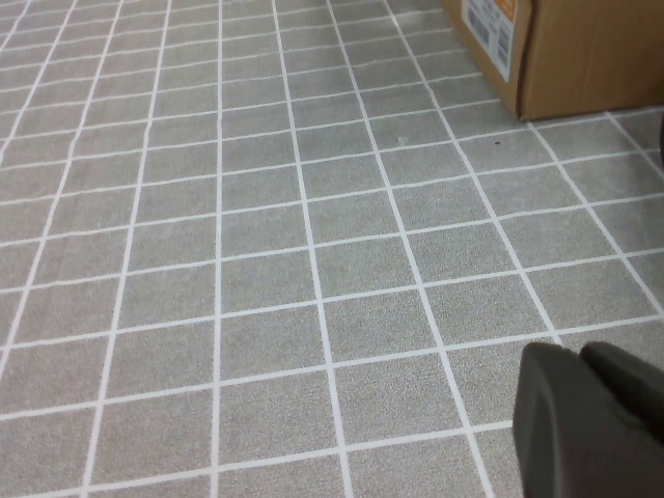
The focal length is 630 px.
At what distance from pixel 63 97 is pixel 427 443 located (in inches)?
15.06

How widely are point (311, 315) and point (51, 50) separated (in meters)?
0.40

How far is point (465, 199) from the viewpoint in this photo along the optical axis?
0.34m

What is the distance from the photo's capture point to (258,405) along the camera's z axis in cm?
25.6

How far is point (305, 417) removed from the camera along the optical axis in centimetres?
25.0

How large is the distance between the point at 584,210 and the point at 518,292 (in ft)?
0.23

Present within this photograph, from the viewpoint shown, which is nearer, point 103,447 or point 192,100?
point 103,447

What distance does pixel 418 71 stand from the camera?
1.491 feet

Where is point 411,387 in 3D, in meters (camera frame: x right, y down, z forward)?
(0.034, 0.051, 0.256)

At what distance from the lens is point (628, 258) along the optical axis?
29.9cm

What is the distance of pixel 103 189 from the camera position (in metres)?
0.38

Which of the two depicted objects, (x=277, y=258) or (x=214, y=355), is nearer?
(x=214, y=355)

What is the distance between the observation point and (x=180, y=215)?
355 mm

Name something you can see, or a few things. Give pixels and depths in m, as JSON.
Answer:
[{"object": "shoe box", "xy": [565, 53], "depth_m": 0.358}]

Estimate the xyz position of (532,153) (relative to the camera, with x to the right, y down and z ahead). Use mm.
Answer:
(119, -64, 368)

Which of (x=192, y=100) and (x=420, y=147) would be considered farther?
(x=192, y=100)

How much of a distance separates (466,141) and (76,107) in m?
0.28

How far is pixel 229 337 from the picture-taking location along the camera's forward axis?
284 millimetres
